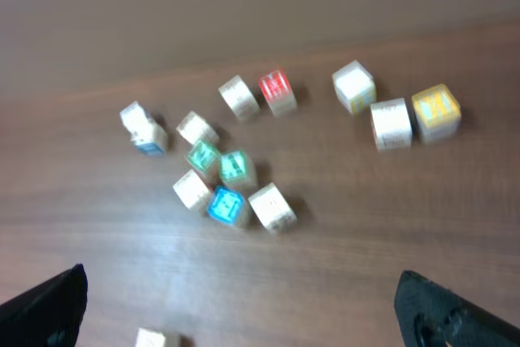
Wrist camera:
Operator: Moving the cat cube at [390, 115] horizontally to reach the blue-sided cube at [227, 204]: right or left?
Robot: left
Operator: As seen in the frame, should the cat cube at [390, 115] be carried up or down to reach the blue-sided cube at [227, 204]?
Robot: down
